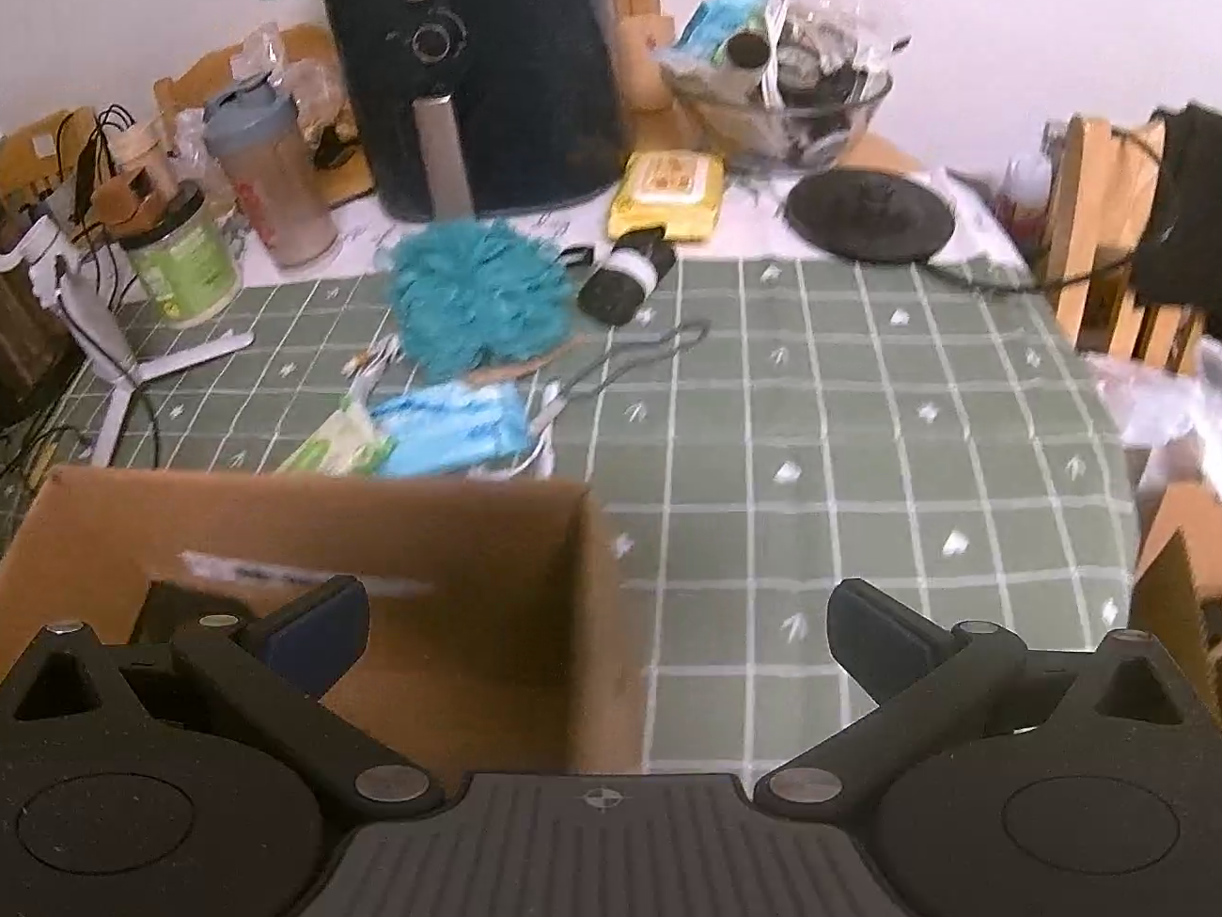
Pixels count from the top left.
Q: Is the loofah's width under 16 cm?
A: Yep
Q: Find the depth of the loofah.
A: Close to 43.2 cm.
